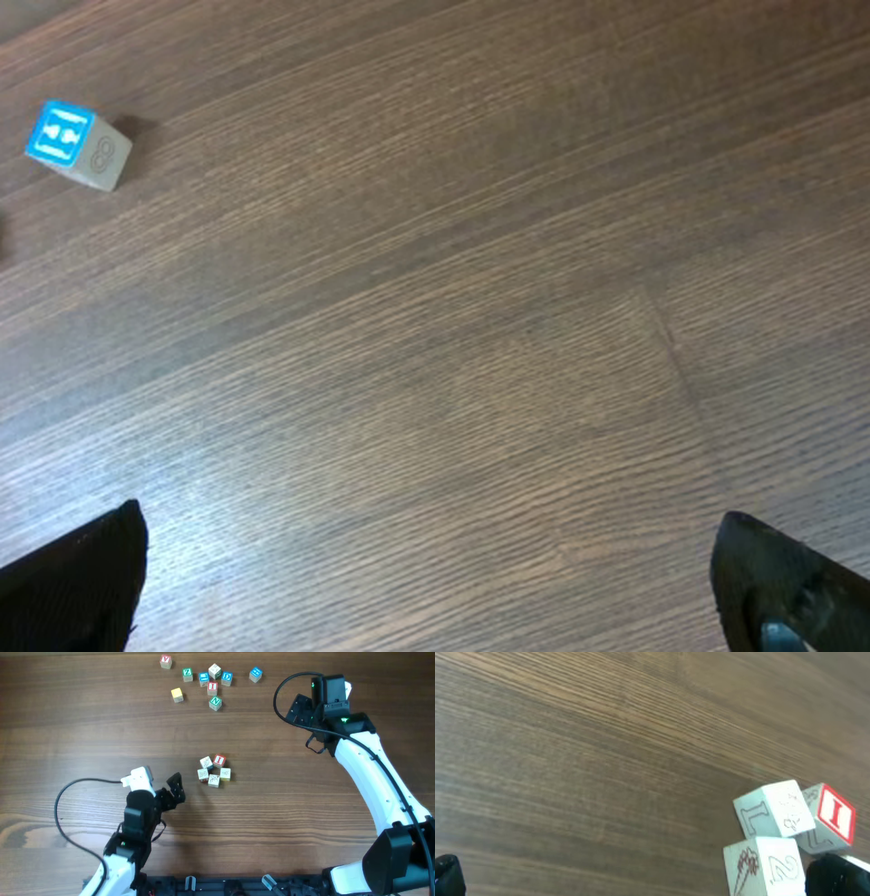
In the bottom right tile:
Question: More than 20 centimetres between the camera and the spot at pixel column 843, row 672? Write 1 for yes and 0 for no.
Answer: 1

Question: Measure the spot at pixel column 867, row 816 to the white block at column 786, row 863, straight line. Tell me briefly.
Answer: Somewhere around 14.0 centimetres.

Question: What distance separates the spot at pixel column 843, row 672 from the spot at pixel column 625, row 760? Tell me briefly.
Answer: approx 28.8 centimetres

Question: Okay, the spot at pixel column 625, row 760 versus the spot at pixel column 473, row 825: which one's closer to the camera? Tell me briefly.
Answer: The spot at pixel column 473, row 825 is the nearer one.

Question: am i right that the spot at pixel column 759, row 757 is further from camera than the white block at column 786, row 863
Write 1 for yes and 0 for no.
Answer: 1

